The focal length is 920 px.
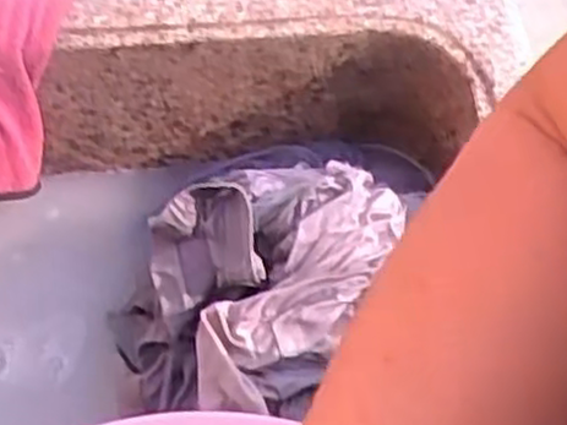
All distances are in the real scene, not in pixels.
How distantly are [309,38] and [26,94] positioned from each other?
7.85 inches

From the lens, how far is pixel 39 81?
64.0 centimetres

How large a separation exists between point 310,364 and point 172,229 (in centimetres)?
12.5

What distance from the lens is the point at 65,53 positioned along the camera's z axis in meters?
0.622

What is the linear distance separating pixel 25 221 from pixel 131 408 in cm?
18.6

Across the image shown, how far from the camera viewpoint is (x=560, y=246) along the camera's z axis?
26.5 cm

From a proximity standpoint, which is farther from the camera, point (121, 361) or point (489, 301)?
point (121, 361)

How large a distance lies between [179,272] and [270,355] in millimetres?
88

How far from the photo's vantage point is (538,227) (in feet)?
0.878

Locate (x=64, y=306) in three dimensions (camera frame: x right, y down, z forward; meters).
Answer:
(-0.162, 0.069, 0.683)

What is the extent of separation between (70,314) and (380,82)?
0.933 feet

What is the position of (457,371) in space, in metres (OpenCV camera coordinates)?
(0.047, 0.043, 0.249)

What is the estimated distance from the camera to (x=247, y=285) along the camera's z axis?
1.914 feet

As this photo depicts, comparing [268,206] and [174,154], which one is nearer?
[268,206]

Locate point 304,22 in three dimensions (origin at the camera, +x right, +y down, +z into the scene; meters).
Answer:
(0.015, -0.133, 0.635)

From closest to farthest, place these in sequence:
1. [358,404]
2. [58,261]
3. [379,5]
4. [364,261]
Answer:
1. [358,404]
2. [364,261]
3. [379,5]
4. [58,261]

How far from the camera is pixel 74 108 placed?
0.670 meters

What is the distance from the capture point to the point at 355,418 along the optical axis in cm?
24.0

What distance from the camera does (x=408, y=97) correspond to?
0.685 meters

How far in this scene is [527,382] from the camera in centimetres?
25.8

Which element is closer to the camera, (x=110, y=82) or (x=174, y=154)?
(x=110, y=82)

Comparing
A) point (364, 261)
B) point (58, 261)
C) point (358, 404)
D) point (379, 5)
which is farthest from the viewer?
point (58, 261)

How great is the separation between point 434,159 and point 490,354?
477 millimetres
